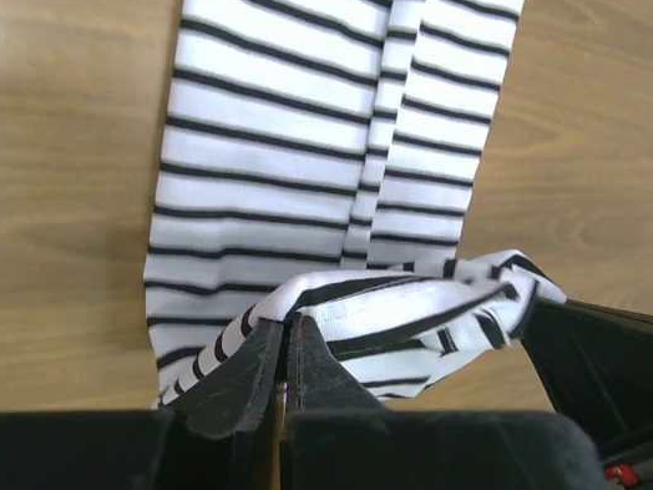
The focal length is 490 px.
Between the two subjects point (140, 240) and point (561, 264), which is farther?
point (561, 264)

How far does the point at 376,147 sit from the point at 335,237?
2.03 inches

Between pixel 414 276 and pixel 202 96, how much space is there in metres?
0.12

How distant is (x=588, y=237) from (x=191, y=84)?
1.090 feet

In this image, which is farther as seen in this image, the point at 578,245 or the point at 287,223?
the point at 578,245

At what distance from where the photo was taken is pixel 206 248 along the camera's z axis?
0.750 feet

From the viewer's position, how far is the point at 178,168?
8.33 inches

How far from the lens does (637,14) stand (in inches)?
13.56

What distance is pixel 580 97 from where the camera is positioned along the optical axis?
1.114 ft

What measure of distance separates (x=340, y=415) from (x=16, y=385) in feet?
0.73

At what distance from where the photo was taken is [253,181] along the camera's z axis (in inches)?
9.07

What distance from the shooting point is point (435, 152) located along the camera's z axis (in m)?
0.28

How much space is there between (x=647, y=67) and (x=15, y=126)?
408 mm

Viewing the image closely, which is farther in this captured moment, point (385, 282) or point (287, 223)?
point (287, 223)

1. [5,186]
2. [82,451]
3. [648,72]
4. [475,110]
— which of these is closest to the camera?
[82,451]

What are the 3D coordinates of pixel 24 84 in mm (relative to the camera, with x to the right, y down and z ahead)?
(-111, -59, 176)

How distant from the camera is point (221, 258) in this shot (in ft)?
0.77

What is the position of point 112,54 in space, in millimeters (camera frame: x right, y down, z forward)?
(-83, -74, 189)

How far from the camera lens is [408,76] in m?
0.26

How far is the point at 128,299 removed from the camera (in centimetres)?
21.8

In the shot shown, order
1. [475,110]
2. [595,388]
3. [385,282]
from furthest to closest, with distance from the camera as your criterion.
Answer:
[475,110], [595,388], [385,282]

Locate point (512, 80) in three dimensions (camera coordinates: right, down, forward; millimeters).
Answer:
(112, -99, 302)

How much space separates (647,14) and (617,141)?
0.280ft
